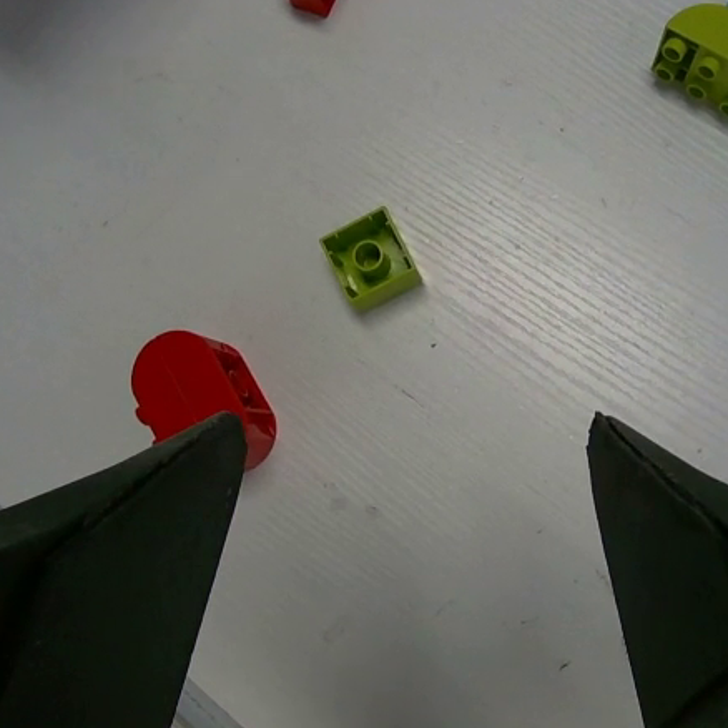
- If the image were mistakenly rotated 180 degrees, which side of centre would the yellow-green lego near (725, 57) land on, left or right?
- Left.
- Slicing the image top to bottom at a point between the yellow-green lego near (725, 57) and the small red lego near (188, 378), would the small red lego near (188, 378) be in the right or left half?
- Left.
